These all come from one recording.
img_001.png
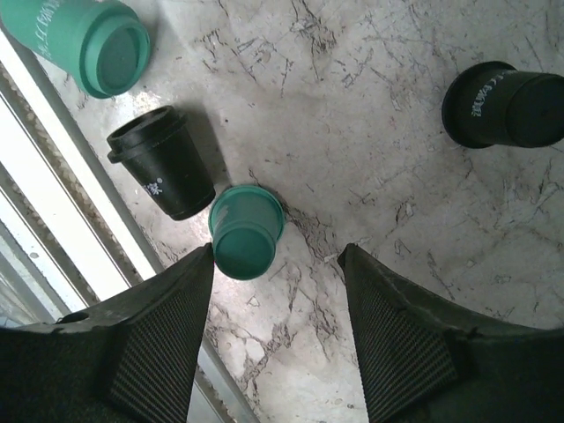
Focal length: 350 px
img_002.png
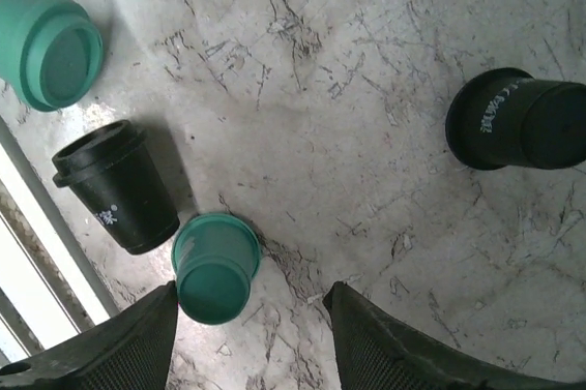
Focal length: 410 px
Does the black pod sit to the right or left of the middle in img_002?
right

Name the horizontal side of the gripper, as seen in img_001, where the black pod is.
right

